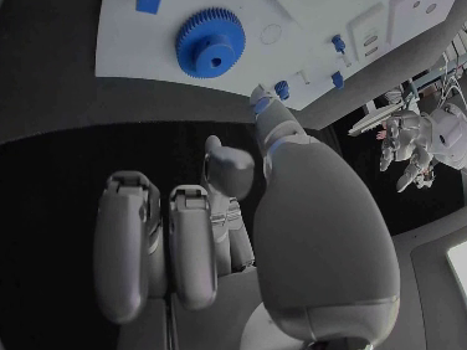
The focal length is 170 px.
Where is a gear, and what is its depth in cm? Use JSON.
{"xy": [210, 44], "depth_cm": 10.6}
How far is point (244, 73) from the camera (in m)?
0.190
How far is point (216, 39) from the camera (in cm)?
10.8
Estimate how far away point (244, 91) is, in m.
0.225
